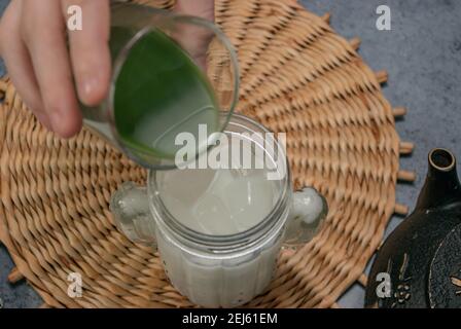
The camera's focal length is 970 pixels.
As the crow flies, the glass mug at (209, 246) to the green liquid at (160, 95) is 8.2 centimetres.
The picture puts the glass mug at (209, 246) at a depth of 49.7 centimetres.
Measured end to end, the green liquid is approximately 6.7 centimetres.
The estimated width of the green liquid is 4.8 centimetres.
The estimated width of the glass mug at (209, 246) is 10.9 centimetres.
